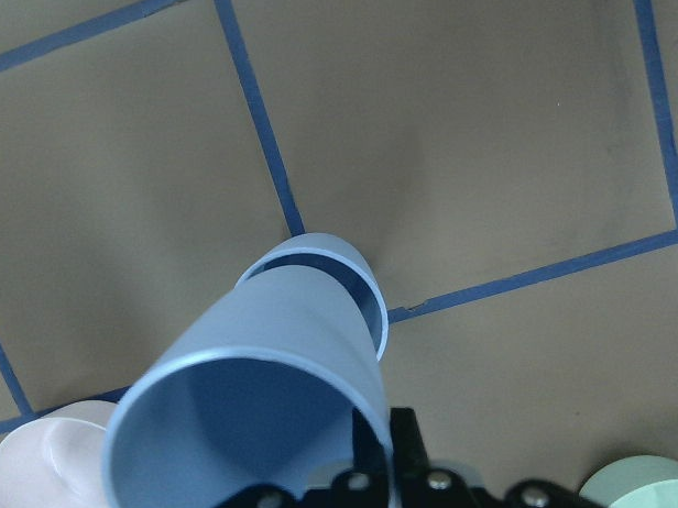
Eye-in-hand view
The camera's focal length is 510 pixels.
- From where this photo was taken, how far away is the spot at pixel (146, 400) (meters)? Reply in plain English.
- The spot at pixel (146, 400) appears at a camera distance of 0.151 m.
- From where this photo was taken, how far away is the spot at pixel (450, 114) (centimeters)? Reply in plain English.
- The spot at pixel (450, 114) is at a depth of 32.0 cm.
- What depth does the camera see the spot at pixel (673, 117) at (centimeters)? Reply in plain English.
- The spot at pixel (673, 117) appears at a camera distance of 31.4 cm.
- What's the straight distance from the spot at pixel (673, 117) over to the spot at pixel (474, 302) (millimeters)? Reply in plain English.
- Measured point to point, the spot at pixel (673, 117) and the spot at pixel (474, 302) are 168 mm apart.
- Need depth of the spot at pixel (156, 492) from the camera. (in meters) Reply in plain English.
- The distance between the lens and the spot at pixel (156, 492) is 0.151 m.
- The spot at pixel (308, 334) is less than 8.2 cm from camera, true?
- no
